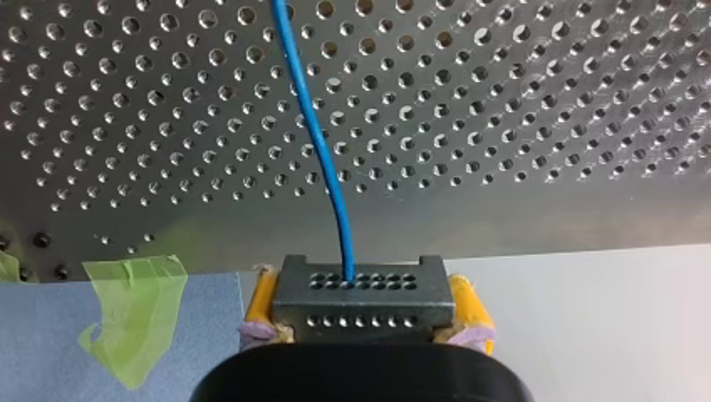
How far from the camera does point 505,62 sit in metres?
0.271

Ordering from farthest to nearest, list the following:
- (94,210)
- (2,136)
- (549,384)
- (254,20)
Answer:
(549,384), (94,210), (2,136), (254,20)

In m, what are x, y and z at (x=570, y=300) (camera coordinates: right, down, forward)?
(0.232, 0.093, 0.551)

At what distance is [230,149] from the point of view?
304mm

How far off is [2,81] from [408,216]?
0.814ft

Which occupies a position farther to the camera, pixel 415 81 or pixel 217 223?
pixel 217 223

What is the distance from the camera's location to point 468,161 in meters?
0.309

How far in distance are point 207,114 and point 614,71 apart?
227 millimetres

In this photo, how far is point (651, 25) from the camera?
0.260 metres

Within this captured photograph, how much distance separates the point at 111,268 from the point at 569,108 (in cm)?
32.3

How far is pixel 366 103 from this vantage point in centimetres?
28.5

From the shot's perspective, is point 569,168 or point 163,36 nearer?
point 163,36

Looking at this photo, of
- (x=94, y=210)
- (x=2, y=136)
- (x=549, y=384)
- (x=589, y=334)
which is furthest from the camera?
(x=549, y=384)

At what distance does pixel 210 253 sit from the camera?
14.02 inches

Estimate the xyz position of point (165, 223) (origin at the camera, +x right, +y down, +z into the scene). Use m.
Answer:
(-0.129, 0.006, 0.339)

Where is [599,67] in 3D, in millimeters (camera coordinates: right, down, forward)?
(130, -79, 273)

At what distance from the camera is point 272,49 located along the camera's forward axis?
266 mm

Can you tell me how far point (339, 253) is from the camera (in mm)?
357

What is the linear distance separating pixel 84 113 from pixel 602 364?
0.642 m

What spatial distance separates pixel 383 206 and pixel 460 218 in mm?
53

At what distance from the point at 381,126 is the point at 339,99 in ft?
0.096

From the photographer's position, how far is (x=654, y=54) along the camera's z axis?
0.268m
